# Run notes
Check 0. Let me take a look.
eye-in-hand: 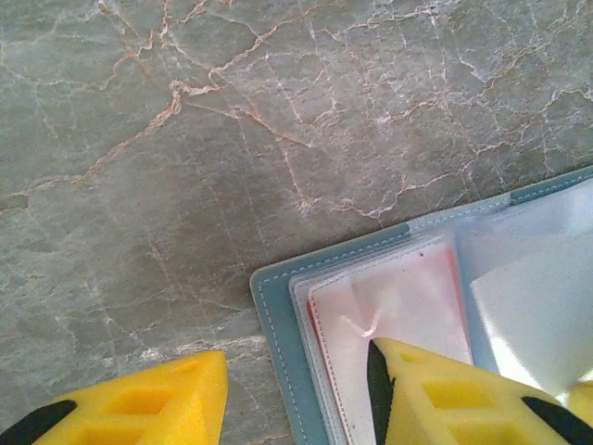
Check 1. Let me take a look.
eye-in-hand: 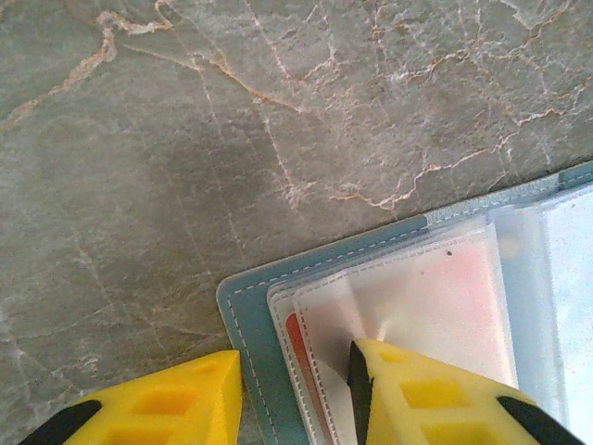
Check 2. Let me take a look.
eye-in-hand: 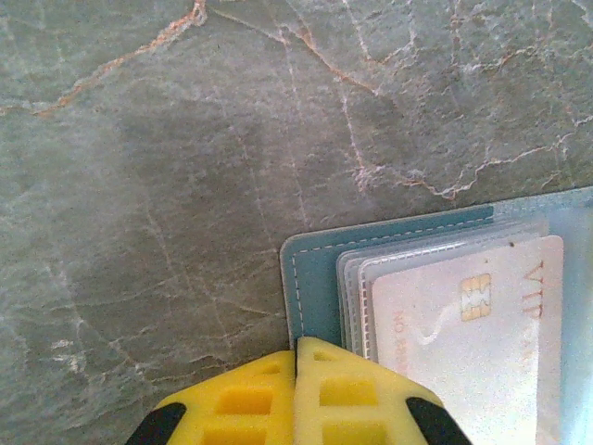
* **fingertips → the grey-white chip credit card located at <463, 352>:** 4.3 cm.
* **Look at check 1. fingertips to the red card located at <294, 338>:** 0.5 cm.
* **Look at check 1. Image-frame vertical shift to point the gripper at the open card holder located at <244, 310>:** Up.
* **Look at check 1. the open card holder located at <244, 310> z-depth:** 9.3 cm.
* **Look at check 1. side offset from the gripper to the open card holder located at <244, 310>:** 1.3 cm left.
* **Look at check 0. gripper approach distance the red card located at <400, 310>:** 3.7 cm.
